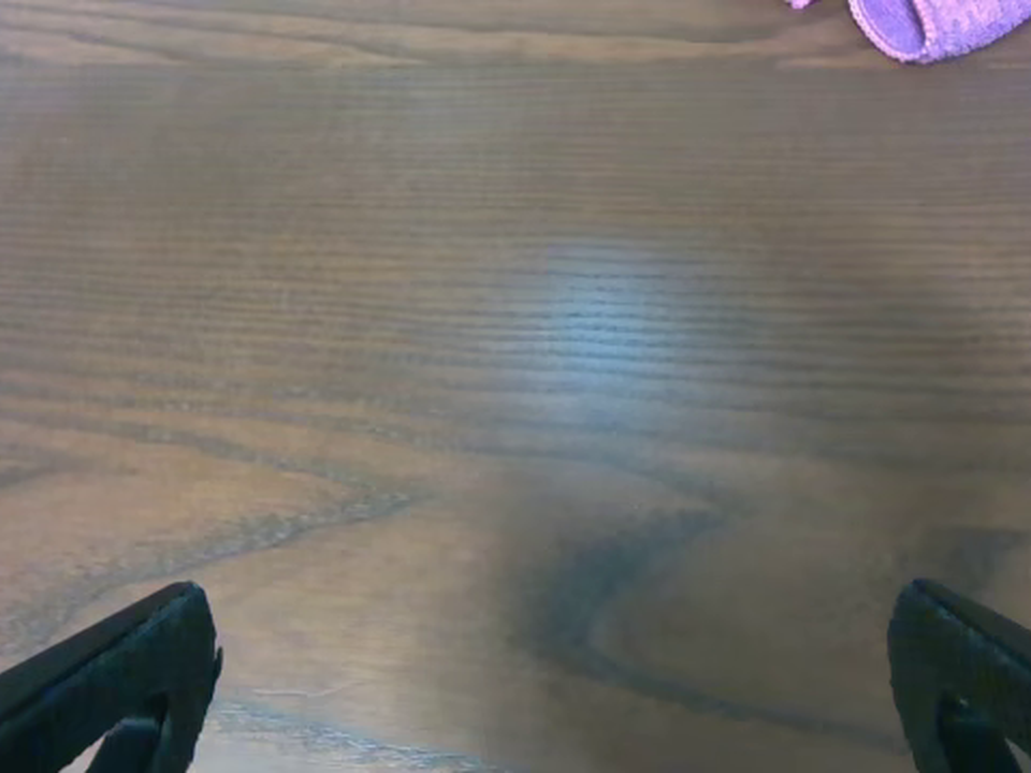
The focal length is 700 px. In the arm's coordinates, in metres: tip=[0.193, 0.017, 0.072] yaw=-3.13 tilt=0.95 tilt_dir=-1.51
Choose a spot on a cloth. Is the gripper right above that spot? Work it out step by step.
Cloth: pixel (922, 31)
Going straight down, the gripper lands at: (564, 699)
Offset right in the image ≈ 0.137 m
Offset up in the image ≈ 0.227 m
Image right, in the arm's axes = (cos(yaw), sin(yaw)) = (cos(-3.13), sin(-3.13)) = (-1.000, -0.012)
Image up, in the arm's axes = (-sin(yaw), cos(yaw)) = (0.012, -1.000)
Move = offset right · image right + offset up · image up = 0.137 · (-1.000, -0.012) + 0.227 · (0.012, -1.000) = (-0.134, -0.229) m
Target = tip + move = (0.193, 0.017) + (-0.134, -0.229) = (0.059, -0.212) m
Distance to move = √((-0.134)² + (-0.229)²) = 0.265 m
Lined up (within 0.02 m)? 0.265 ≥ 0.02, so no
